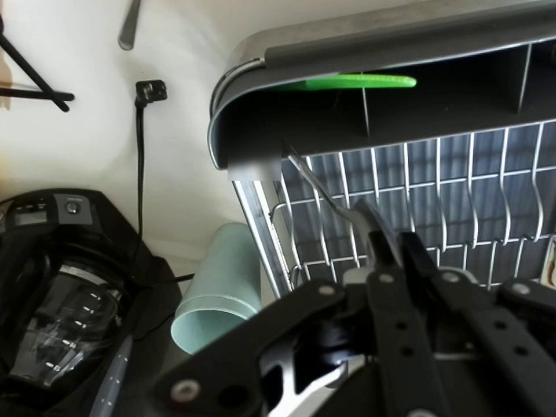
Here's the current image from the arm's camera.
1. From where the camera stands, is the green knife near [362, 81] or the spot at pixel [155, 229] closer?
From the camera's viewpoint, the closer of the green knife near [362, 81] and the spot at pixel [155, 229] is the green knife near [362, 81].
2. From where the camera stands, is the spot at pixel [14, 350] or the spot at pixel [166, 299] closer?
From the camera's viewpoint, the closer of the spot at pixel [14, 350] and the spot at pixel [166, 299] is the spot at pixel [14, 350].
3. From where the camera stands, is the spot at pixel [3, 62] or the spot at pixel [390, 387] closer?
From the camera's viewpoint, the closer of the spot at pixel [3, 62] and the spot at pixel [390, 387] is the spot at pixel [390, 387].
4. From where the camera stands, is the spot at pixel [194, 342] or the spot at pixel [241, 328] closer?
From the camera's viewpoint, the closer of the spot at pixel [194, 342] and the spot at pixel [241, 328] is the spot at pixel [241, 328].
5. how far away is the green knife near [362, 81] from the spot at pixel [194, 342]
Going straight from the spot at pixel [194, 342] to the green knife near [362, 81] covers 33.0 centimetres.
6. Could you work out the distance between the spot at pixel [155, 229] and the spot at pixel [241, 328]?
Measured point to point, the spot at pixel [155, 229] and the spot at pixel [241, 328] are 46.2 centimetres apart.
